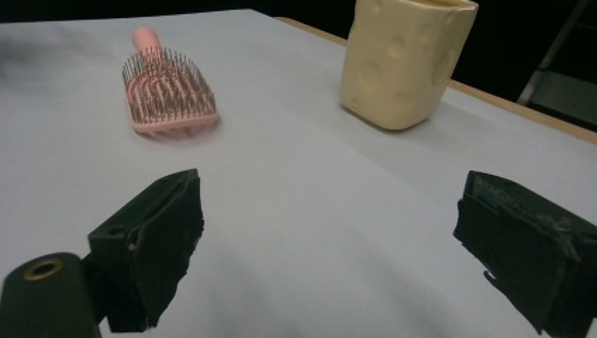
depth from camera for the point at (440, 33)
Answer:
23.7 centimetres
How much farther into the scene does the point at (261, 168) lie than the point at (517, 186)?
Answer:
15.8 centimetres
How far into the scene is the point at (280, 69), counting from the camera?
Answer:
39.9 centimetres
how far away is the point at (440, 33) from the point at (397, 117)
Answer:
7.6 centimetres
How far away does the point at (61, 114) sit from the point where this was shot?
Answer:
26.4 centimetres
